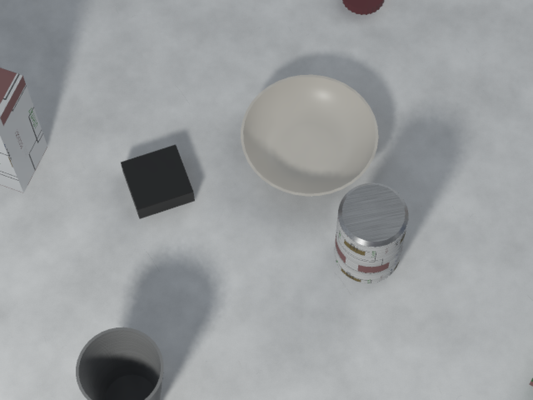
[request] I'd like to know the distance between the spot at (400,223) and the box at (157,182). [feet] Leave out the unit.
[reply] 1.0
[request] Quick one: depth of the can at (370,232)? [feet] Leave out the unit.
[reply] 4.4
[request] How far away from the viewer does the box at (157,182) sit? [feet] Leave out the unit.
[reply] 4.8
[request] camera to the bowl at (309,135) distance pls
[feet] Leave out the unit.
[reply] 5.0
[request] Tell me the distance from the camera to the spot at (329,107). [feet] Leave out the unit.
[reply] 5.0
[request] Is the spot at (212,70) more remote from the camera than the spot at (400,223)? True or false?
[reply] true
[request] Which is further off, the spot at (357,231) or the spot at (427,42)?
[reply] spot at (427,42)
